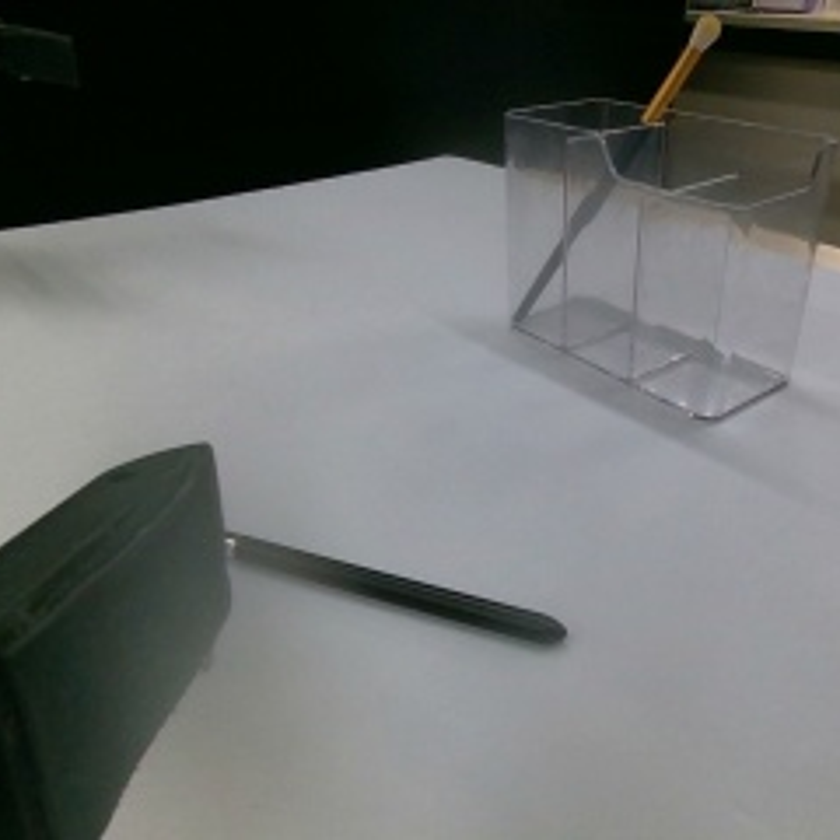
- Confirm or deny: the organizer at pixel [663, 215] is wider than 0.067 m. Yes or no?
= yes
- Estimate how far from the lens the organizer at pixel [663, 215] is. In meters, please. Leave out the unit.
= 0.277
- Distance of the gold-handled makeup brush at pixel [666, 96] from the lens? In meters, please. Leave out the unit.
= 0.327
